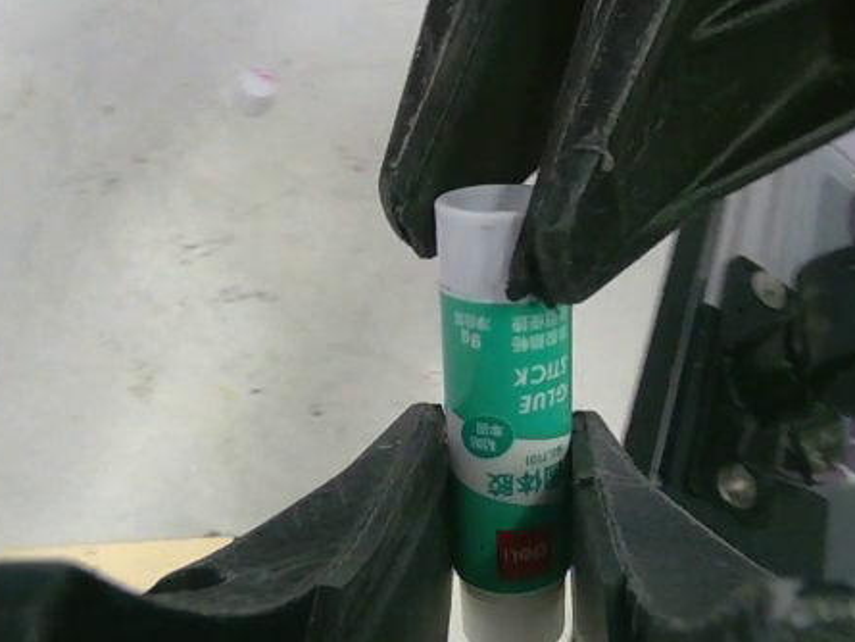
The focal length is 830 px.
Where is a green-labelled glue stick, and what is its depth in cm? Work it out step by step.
Position in the image: (504, 337)
Opposite edges: (448, 425), (569, 418)
Apparent size = sqrt((569 - 448)^2 + (425 - 418)^2) = 121 px
True size: about 1.8 cm
Depth = focal length * true size / apparent size = 830 * 1.8 / 121 = 12.3 cm
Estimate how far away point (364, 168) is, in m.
0.487
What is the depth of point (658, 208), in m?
0.113
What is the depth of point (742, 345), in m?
0.564
